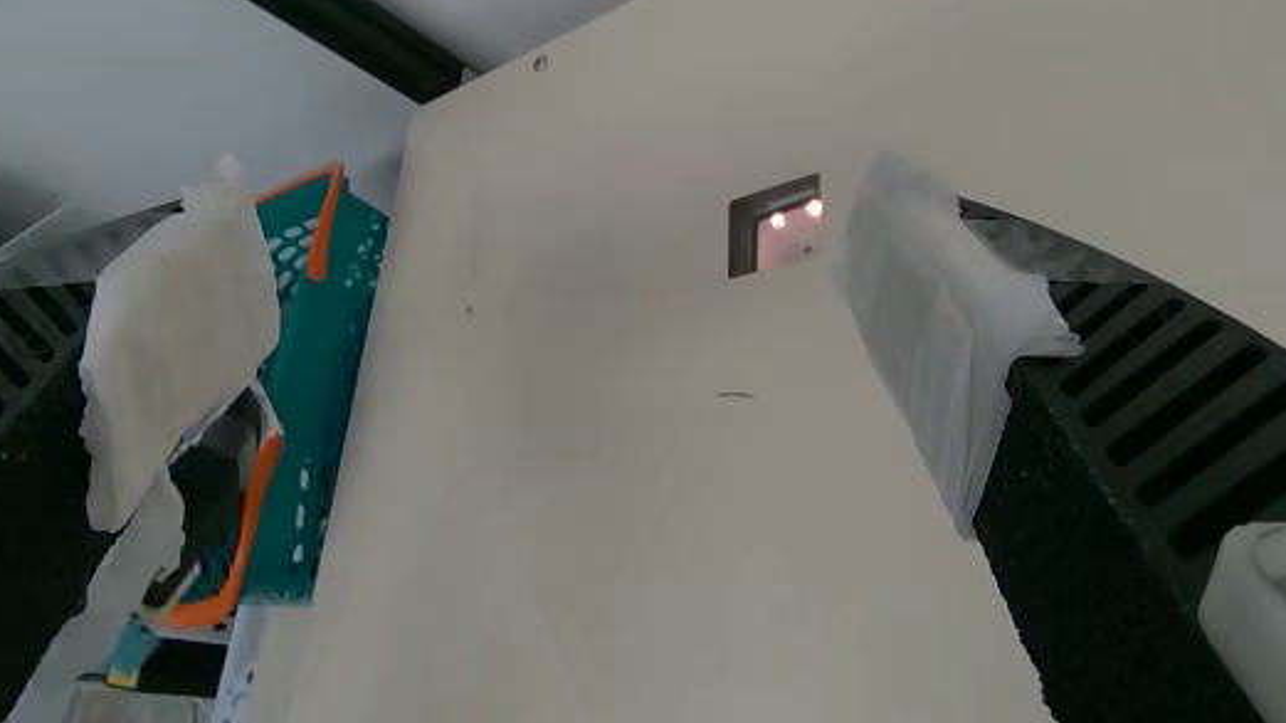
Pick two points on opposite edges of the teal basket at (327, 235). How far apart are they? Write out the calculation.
Physical size ≈ 36.1 cm
Edge pixels: (306, 598), (325, 169)
Size in pixels = √((325 − 306)² + (598 − 169)²) = 429 px
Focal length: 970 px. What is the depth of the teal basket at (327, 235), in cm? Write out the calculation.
Distance from the camera = focal length × physical size / size in pixels = 970 × 36.1 / 429 = 81.6 cm
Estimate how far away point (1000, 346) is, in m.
0.086
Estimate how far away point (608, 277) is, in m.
0.627
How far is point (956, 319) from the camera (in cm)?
9.2
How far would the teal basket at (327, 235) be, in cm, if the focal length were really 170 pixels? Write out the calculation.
Distance from the camera = focal length × physical size / size in pixels = 170 × 36.1 / 429 = 14.3 cm
